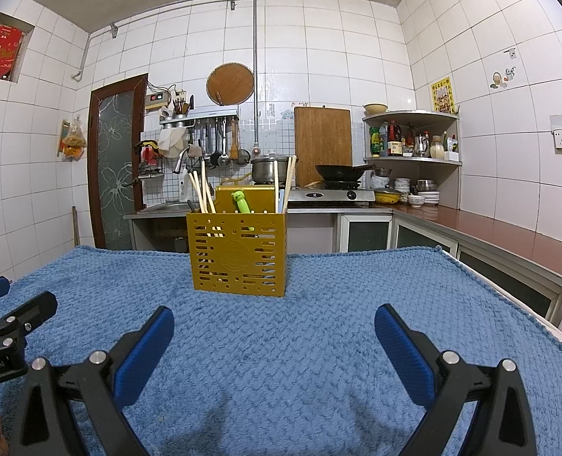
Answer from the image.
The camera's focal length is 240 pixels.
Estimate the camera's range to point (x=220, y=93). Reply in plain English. Relative to the camera, point (x=220, y=93) sits at a depth of 1.60 m.
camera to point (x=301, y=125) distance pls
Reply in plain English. In camera coordinates, point (x=301, y=125) has a depth of 1.68 m.
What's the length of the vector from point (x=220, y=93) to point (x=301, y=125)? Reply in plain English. The segment joining point (x=220, y=93) and point (x=301, y=125) has a length of 0.66 m.
